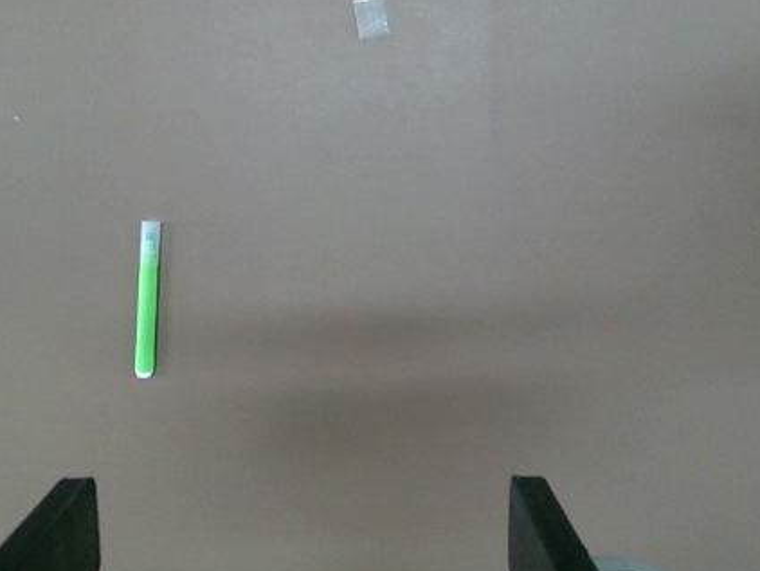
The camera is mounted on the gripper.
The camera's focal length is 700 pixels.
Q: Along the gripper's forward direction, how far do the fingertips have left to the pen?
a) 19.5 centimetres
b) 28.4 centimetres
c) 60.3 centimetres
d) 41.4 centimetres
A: d
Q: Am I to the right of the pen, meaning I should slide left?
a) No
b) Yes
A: b
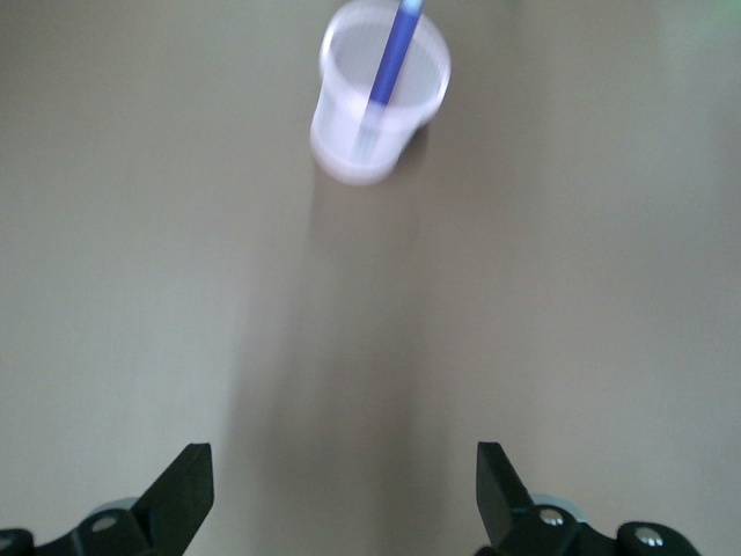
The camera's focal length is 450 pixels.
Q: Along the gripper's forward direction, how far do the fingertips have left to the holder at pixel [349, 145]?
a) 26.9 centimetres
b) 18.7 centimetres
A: b
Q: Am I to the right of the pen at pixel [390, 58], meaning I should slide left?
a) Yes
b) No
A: b
